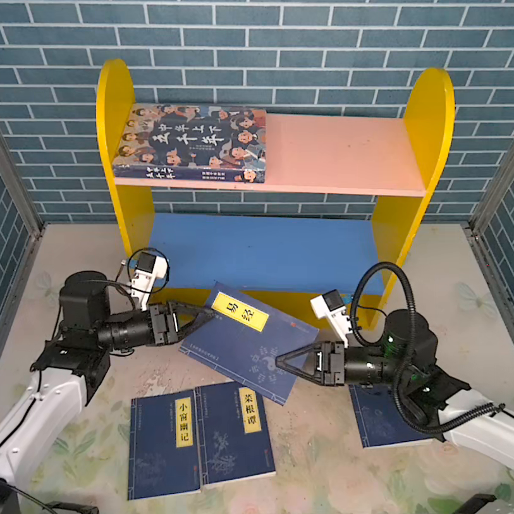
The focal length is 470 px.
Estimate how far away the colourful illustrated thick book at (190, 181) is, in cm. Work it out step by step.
Real size ≈ 23.3 cm
Edge pixels: (116, 179), (264, 183)
Size in the image = √((264 − 116)² + (183 − 179)²) = 148 px
Distance = focal length × real size / size in the image = 470 × 23.3 / 148 = 74.0 cm
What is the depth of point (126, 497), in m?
0.811
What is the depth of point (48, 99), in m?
1.013
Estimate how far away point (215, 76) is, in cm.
96.7
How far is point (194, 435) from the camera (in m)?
0.866
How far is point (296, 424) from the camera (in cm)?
89.8
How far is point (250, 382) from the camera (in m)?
0.723
